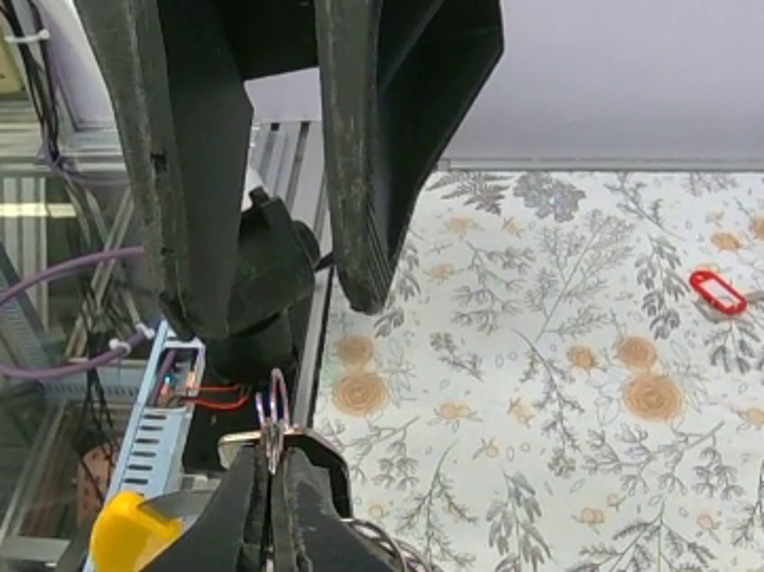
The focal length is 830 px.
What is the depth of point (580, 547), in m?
0.507
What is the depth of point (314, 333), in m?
0.638
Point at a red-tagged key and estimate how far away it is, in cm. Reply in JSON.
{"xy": [705, 282], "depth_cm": 62.5}
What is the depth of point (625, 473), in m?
0.535
